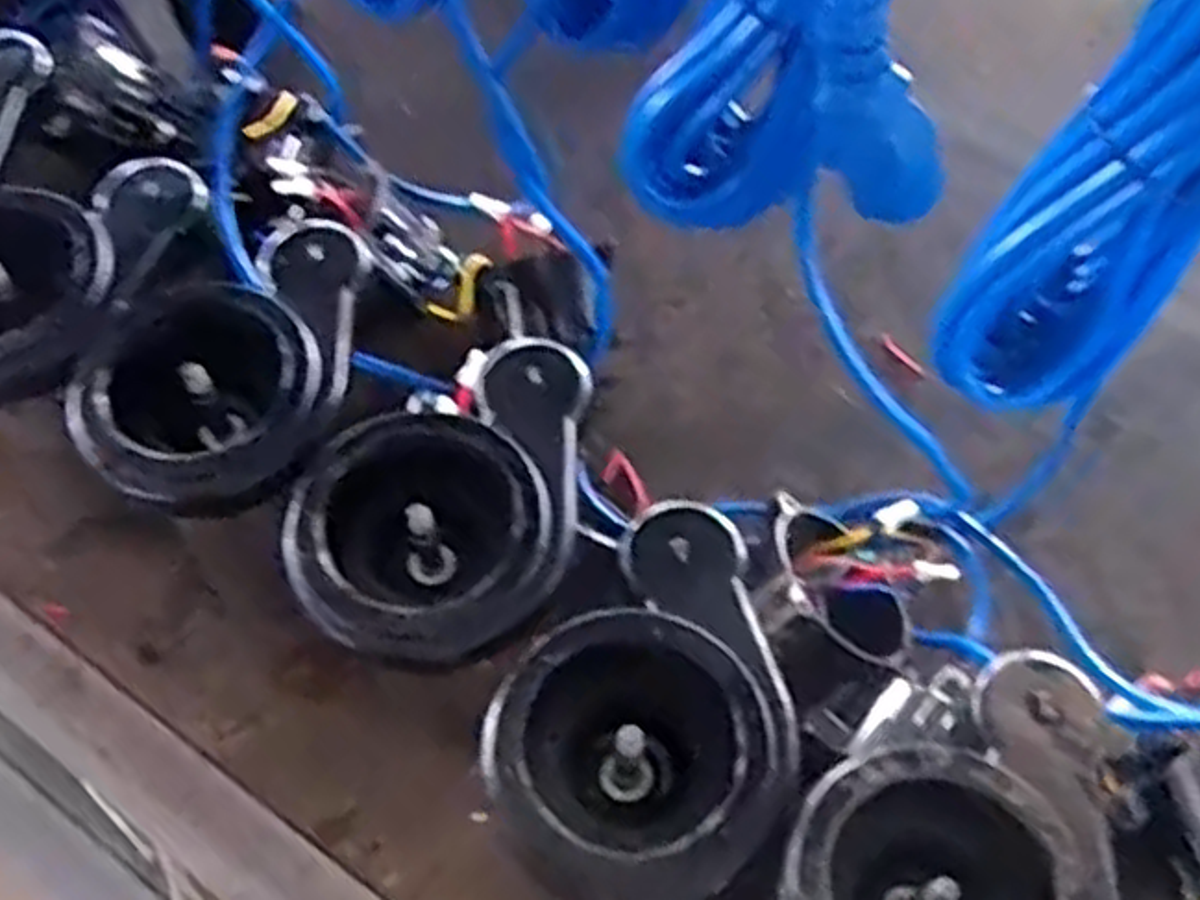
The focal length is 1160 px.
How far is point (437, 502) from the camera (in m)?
0.507
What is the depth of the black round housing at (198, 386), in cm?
58.0
